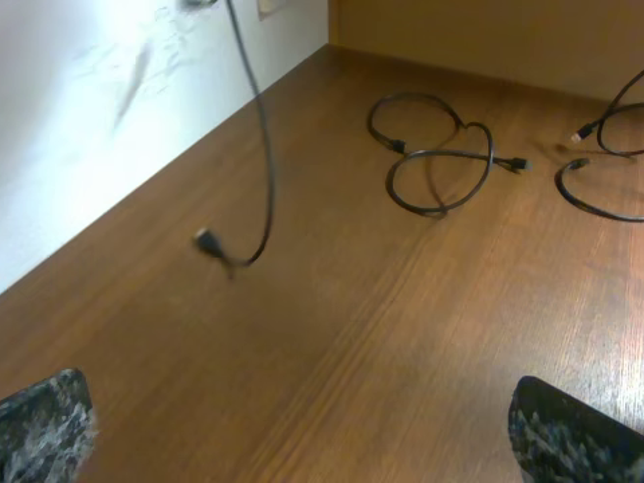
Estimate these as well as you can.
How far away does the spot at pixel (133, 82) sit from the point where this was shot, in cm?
58.5 cm
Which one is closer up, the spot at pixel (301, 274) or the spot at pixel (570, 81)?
The spot at pixel (301, 274)
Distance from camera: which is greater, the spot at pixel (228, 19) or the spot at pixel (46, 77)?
The spot at pixel (228, 19)
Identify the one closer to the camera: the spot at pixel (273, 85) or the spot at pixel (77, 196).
The spot at pixel (77, 196)
